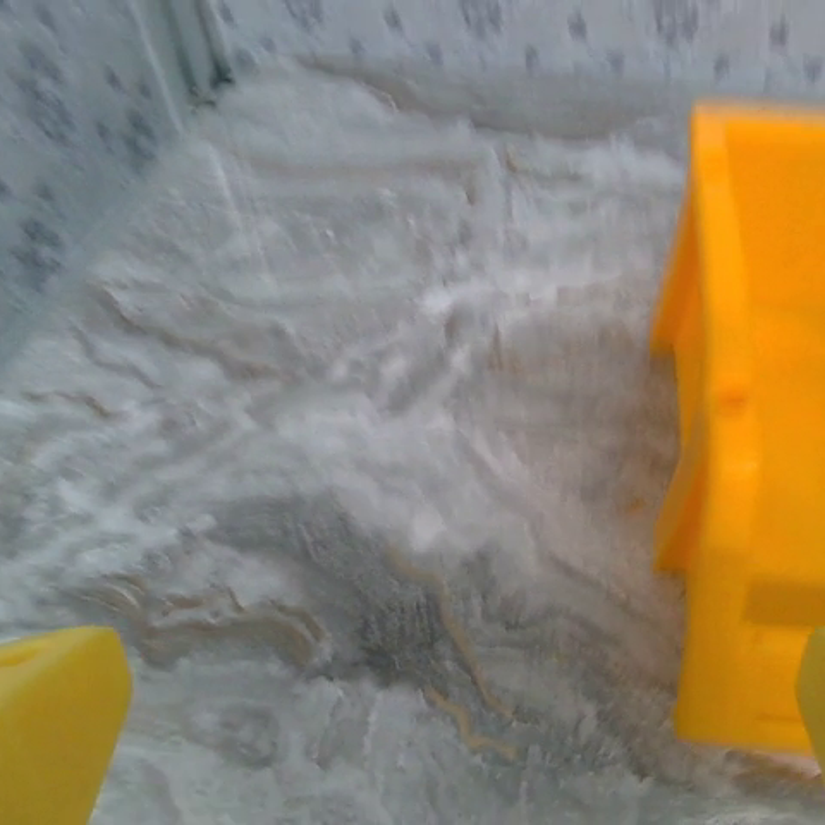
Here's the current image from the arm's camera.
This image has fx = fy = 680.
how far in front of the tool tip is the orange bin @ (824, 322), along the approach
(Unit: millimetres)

178

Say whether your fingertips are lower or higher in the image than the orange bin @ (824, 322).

lower

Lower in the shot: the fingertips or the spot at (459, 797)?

the spot at (459, 797)

